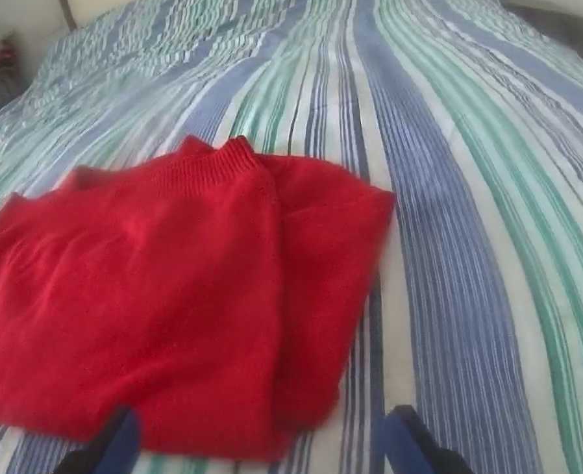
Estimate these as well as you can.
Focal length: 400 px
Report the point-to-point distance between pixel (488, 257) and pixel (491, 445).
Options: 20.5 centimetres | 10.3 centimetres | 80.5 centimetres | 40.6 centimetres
10.3 centimetres
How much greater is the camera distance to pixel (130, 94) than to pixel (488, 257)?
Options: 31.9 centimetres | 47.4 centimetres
47.4 centimetres
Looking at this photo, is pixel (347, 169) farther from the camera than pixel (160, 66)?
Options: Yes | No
No
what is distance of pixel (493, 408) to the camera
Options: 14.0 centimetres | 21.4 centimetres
14.0 centimetres
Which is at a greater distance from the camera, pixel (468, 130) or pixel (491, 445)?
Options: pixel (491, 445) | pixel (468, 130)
pixel (468, 130)
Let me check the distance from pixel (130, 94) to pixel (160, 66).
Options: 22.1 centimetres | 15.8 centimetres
22.1 centimetres
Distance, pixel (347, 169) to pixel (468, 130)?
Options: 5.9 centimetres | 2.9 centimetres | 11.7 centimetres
11.7 centimetres
